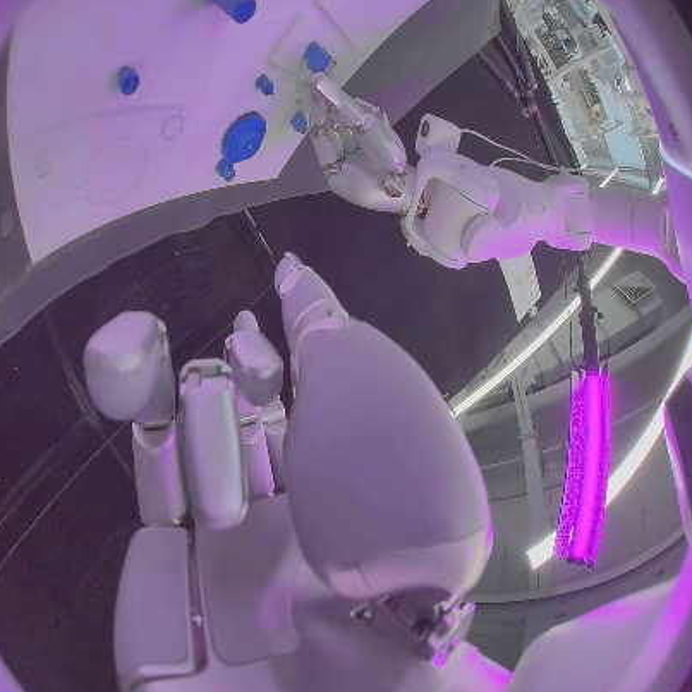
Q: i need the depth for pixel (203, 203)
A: ~276 millimetres
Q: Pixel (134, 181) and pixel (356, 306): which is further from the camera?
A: pixel (356, 306)
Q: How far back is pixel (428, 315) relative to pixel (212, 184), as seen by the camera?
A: ~827 millimetres
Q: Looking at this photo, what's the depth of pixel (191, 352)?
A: ~666 millimetres
